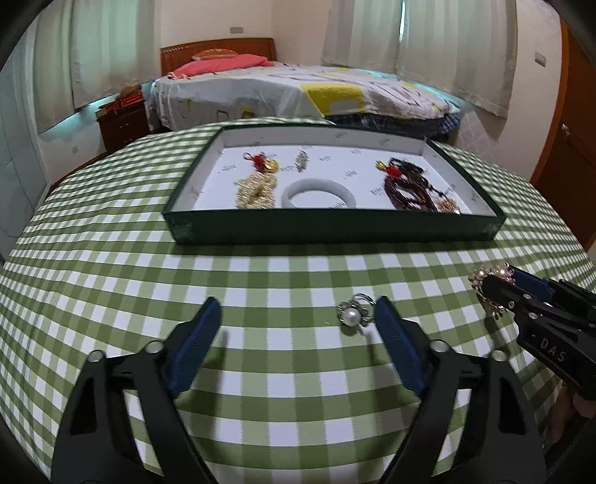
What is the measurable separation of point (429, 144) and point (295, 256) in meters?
0.30

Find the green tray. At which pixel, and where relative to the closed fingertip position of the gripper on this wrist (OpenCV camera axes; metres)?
(335, 227), offset (0.027, -0.044, 0.036)

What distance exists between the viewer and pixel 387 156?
312 mm

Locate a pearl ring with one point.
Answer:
[351,317]

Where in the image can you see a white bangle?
(318,193)

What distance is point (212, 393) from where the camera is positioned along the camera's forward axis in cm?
9.8

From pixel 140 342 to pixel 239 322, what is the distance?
0.07 m

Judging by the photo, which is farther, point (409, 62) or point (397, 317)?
point (409, 62)

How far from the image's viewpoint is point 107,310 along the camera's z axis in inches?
4.82

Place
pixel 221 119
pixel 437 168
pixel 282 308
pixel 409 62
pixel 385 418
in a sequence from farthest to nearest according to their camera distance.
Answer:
pixel 409 62 > pixel 221 119 > pixel 437 168 > pixel 282 308 > pixel 385 418

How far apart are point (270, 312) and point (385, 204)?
0.16m

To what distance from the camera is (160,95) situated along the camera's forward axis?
129.0 cm

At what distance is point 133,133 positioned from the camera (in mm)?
1424

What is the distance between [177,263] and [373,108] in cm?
69.3

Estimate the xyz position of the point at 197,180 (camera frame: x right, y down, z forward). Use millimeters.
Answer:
(-105, -63, 217)

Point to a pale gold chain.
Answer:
[256,190]

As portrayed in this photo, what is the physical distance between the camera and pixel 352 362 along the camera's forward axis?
0.12 m

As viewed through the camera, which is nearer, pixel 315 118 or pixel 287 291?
pixel 287 291

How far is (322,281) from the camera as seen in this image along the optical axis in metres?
0.15

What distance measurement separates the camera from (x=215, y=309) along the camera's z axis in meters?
0.10

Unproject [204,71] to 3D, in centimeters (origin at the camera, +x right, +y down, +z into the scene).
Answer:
(-77.1, -139.1, 139.3)
